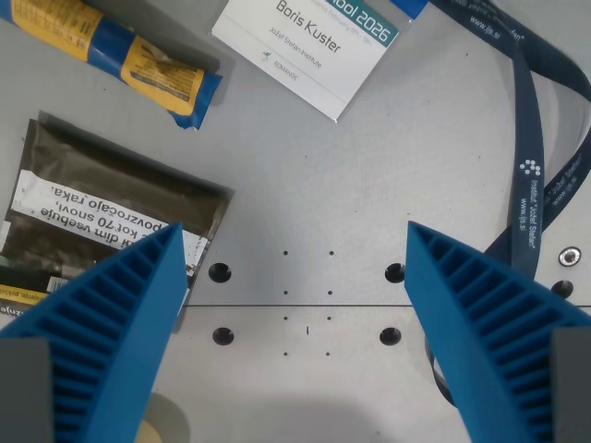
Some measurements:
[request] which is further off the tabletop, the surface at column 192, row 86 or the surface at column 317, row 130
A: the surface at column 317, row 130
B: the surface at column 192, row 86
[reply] B: the surface at column 192, row 86
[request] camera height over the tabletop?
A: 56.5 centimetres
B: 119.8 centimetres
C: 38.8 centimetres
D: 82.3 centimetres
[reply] C: 38.8 centimetres
